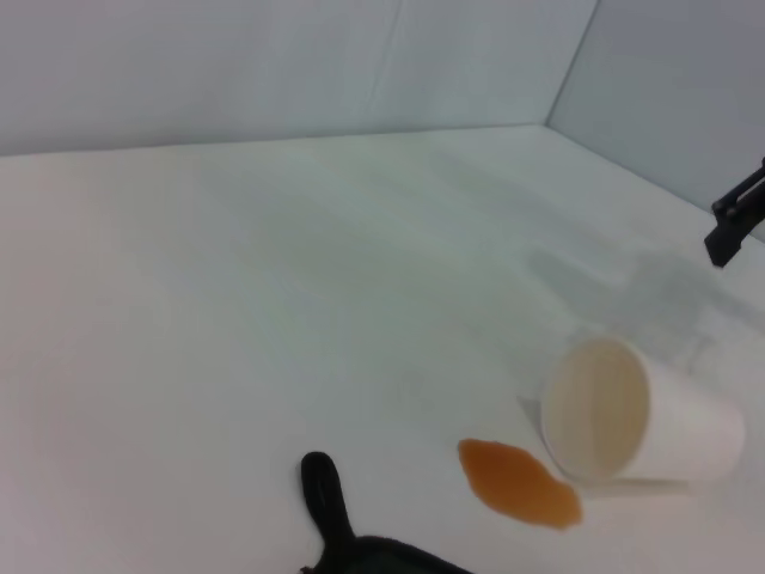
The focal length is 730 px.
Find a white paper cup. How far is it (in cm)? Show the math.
Position in the image: (623, 417)
Endpoints: (551, 381), (718, 478)
Apparent size = √((718 - 551)² + (478 - 381)²) = 193 px
Real size ≈ 10.0 cm
Depth = focal length × real size / apparent size = 730 × 10.0 / 193 = 37.8 cm
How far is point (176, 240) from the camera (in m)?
0.425
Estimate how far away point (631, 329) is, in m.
0.536
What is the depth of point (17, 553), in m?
0.236
